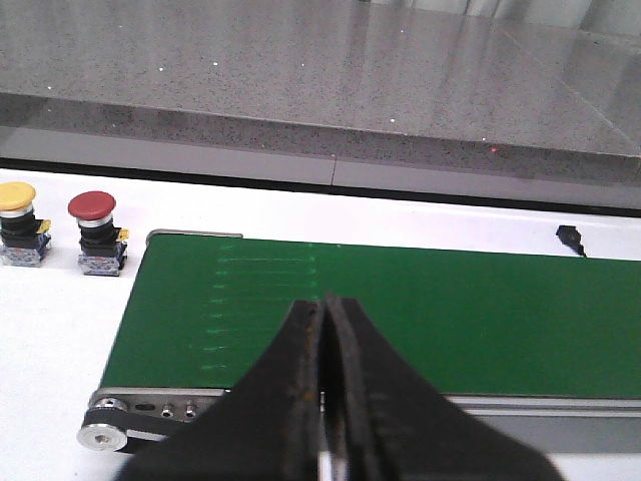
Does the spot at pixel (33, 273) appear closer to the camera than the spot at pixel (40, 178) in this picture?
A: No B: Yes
B
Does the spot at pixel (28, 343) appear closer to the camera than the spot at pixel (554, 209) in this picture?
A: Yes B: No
A
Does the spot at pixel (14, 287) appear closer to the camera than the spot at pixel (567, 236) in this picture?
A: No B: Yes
B
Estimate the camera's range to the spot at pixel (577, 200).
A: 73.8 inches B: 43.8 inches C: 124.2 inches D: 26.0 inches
D
